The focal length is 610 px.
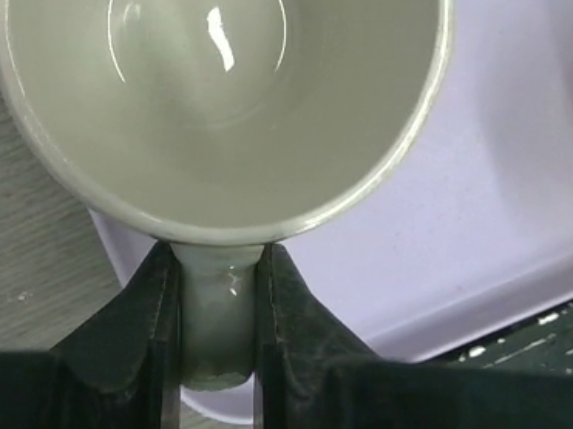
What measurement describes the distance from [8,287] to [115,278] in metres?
0.035

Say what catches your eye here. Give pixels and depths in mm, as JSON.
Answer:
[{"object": "cream cup", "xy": [220, 14], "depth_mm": 142}]

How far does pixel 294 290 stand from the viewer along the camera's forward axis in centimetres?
11.0

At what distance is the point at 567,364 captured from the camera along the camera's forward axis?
25.1 centimetres

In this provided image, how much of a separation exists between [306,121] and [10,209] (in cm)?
10.6

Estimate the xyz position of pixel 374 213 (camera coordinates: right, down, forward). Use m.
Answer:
(0.030, 0.000, 0.214)

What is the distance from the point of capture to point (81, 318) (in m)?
0.201

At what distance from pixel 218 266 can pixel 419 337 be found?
0.129 m

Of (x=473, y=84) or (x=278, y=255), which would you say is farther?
(x=473, y=84)

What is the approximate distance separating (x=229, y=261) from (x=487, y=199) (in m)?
0.131

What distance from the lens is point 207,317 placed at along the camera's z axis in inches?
4.73

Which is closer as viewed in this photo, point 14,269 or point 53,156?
point 53,156

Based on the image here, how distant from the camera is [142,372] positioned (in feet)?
0.237

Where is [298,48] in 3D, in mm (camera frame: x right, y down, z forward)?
(3, -40, 145)

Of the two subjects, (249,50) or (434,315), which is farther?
(434,315)

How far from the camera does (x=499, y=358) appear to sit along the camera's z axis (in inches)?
9.53

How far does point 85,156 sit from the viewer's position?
0.105 meters

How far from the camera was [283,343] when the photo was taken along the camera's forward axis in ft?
0.281
